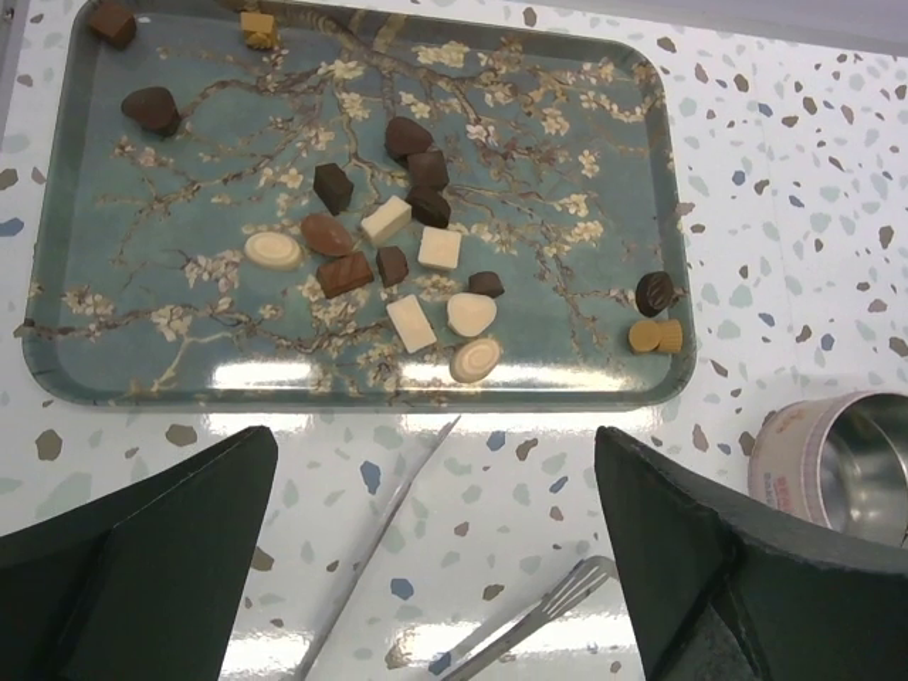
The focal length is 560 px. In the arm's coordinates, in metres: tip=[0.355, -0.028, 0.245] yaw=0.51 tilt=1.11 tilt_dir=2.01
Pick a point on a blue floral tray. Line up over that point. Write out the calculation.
Blue floral tray: pixel (596, 170)
Spot straight below the gripper: (392, 470)
Error right in the image ≈ 0.155 m
Error up in the image ≈ 0.235 m
Image right, in the arm's axes = (cos(yaw), sin(yaw)) = (cos(0.51), sin(0.51)) = (0.873, 0.488)
Image up, in the arm's axes = (-sin(yaw), cos(yaw)) = (-0.488, 0.873)
Move = error right × image right + error up × image up = 0.155 × (0.873, 0.488) + 0.235 × (-0.488, 0.873) = (0.021, 0.281) m
Target = tip + move = (0.355, -0.028) + (0.021, 0.281) = (0.376, 0.253) m
Distance to move = √(0.021² + 0.281²) = 0.282 m
Lined up already (within 0.02 m)? 0.282 ≥ 0.02, so no
